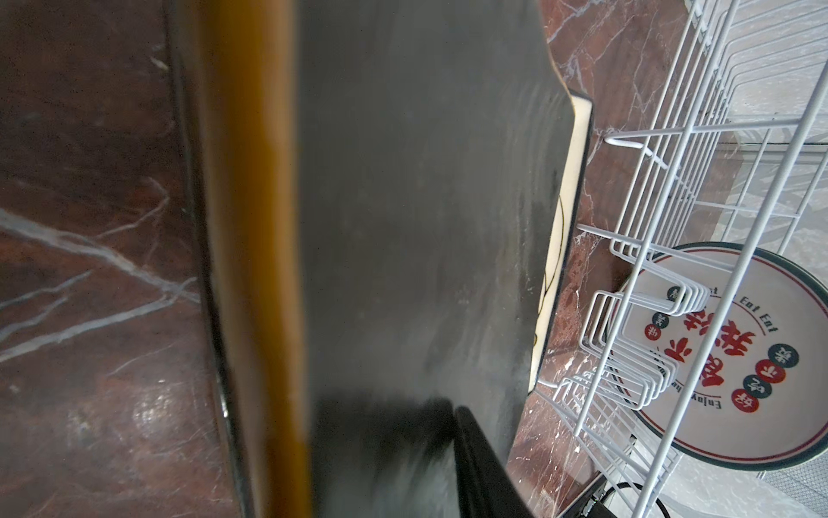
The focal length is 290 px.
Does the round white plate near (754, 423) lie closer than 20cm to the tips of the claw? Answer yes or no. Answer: No.
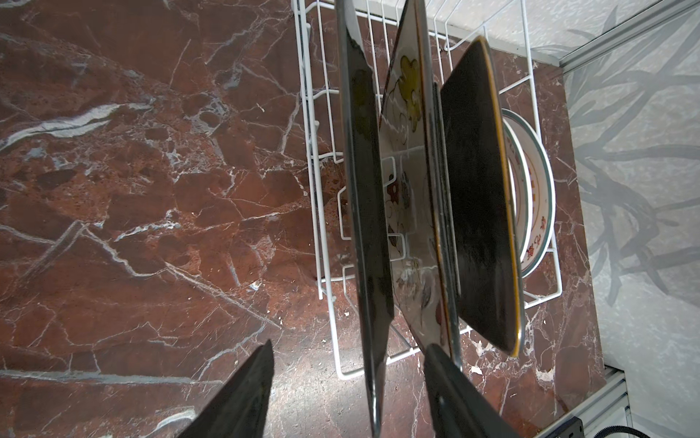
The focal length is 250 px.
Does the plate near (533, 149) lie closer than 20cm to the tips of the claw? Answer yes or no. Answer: No.
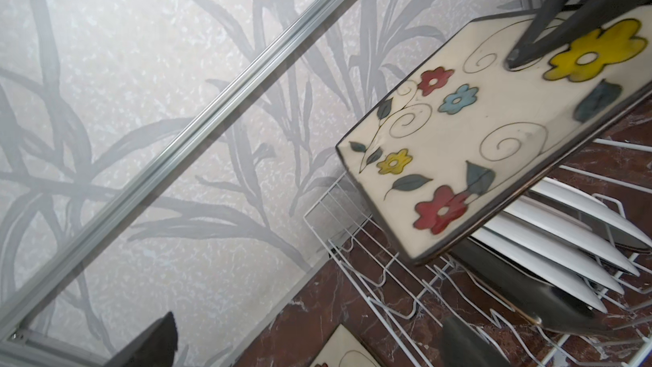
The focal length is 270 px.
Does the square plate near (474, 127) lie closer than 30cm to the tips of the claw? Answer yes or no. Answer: Yes.
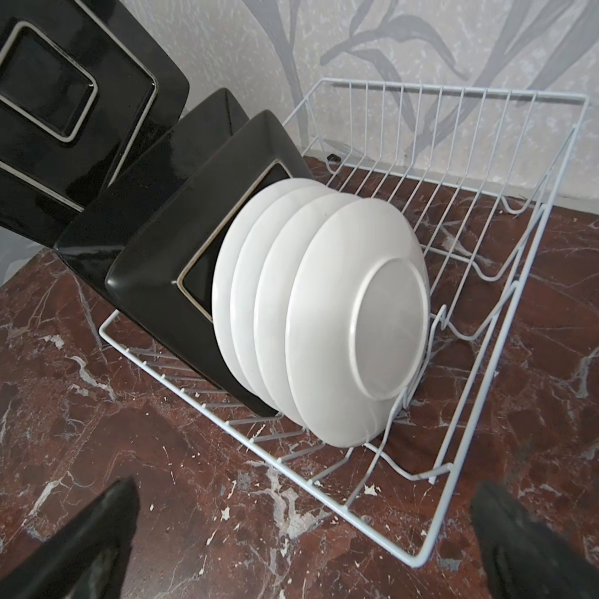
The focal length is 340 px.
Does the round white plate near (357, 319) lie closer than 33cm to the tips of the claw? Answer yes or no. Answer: Yes.
